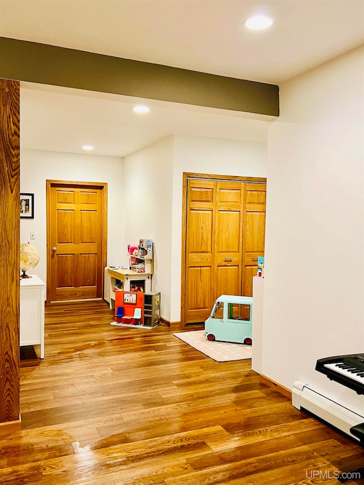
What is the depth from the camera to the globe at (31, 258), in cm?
453.5
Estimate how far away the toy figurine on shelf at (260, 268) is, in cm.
421.5
